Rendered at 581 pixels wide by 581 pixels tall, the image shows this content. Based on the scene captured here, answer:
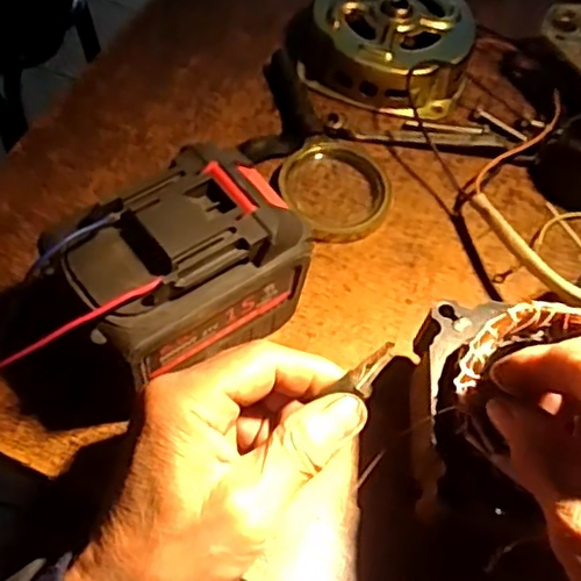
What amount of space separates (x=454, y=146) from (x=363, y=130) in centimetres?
6.0

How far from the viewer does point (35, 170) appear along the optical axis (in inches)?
16.69

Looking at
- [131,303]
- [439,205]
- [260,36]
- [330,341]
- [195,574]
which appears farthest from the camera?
[260,36]

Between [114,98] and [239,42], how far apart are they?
0.11 meters

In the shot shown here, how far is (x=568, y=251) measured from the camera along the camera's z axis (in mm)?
432

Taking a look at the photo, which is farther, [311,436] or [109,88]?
[109,88]

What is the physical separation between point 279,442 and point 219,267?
84 mm

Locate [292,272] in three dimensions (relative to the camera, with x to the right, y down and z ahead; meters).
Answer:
(0.001, -0.008, 0.337)

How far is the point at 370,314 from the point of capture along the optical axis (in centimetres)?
39.8

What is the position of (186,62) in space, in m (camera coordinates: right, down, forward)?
(-0.073, -0.159, 0.494)

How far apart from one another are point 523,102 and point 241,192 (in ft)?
0.88

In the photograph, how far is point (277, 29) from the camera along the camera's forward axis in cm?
52.4

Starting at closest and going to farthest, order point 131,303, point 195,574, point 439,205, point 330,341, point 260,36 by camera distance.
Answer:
point 195,574 → point 131,303 → point 330,341 → point 439,205 → point 260,36

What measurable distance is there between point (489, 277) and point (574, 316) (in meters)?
0.10

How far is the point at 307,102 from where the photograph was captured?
1.501 ft

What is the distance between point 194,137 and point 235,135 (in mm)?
27

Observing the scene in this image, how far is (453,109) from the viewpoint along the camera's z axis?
0.49m

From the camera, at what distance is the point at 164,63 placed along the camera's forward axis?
0.49m

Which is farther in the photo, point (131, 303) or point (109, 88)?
point (109, 88)

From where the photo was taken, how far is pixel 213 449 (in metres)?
0.27

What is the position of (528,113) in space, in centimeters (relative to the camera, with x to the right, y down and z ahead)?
(16.1, -12.0, 49.4)

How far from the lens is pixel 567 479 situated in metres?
0.23

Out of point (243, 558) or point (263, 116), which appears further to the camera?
point (263, 116)
